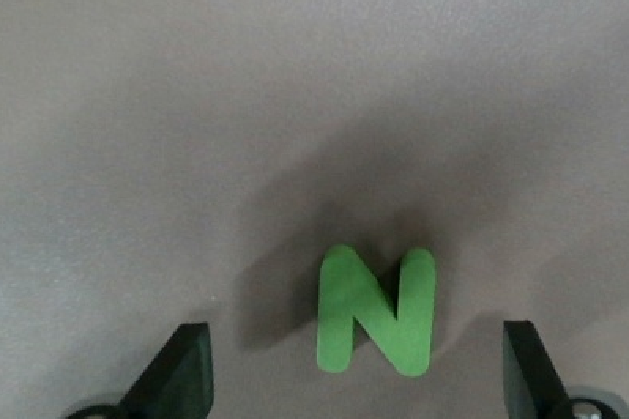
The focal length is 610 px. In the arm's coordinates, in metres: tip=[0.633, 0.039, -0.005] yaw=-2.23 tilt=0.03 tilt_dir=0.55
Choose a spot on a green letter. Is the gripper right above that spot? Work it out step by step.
Green letter: at (353, 298)
Spot straight below the gripper: (357, 340)
Offset right in the picture ≈ 0.000 m
Offset up in the picture ≈ 0.015 m
Picture right, in the arm's axes = (cos(yaw), sin(yaw)) = (cos(-2.23), sin(-2.23)) = (-0.612, -0.790)
Picture up, in the arm's axes = (-sin(yaw), cos(yaw)) = (0.790, -0.612)
Move = offset right × picture right + offset up × picture up = 0.000 × (-0.612, -0.790) + 0.015 × (0.790, -0.612) = (0.012, -0.009) m
Target = tip + move = (0.633, 0.039) + (0.012, -0.009) = (0.645, 0.030) m
Distance to move = √(0.012² + (-0.009)²) = 0.015 m
Lined up (within 0.02 m)? 0.015 < 0.02, so yes
